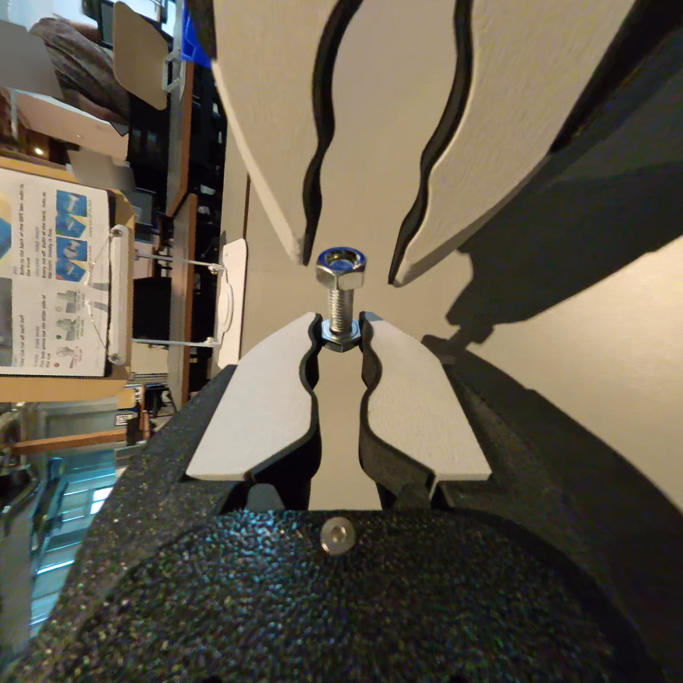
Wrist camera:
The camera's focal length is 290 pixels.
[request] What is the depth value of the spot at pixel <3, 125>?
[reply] 438.7 cm
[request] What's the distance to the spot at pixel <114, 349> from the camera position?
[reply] 44.5 cm
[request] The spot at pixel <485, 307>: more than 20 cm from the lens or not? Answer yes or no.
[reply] no
